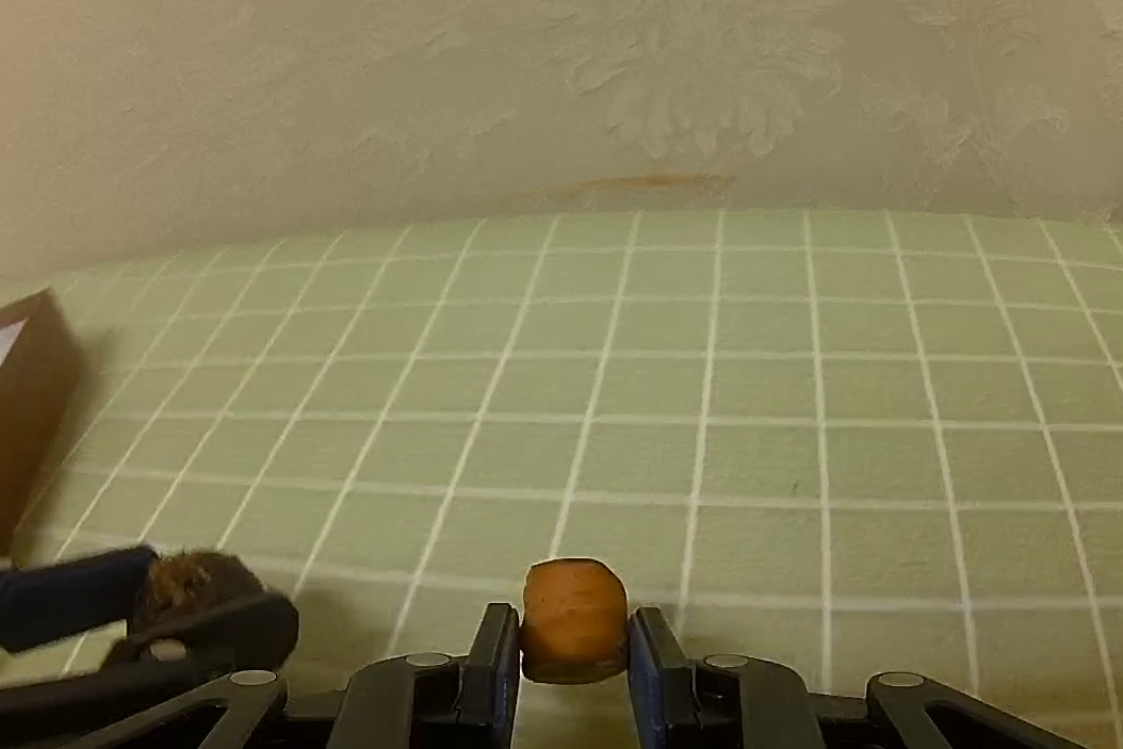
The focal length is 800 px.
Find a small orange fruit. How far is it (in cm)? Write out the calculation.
Position in the image: (573, 621)
Edges: (575, 558), (575, 685)
Size in pixels = 685 - 558 = 127 px
True size ≈ 2.3 cm
Distance = focal length × true size / size in pixels = 800 × 2.3 / 127 = 14.5 cm
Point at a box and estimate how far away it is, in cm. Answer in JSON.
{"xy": [1, 435], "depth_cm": 26.2}
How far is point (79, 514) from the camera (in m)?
0.26
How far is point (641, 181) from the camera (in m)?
0.37
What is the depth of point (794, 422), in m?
0.24
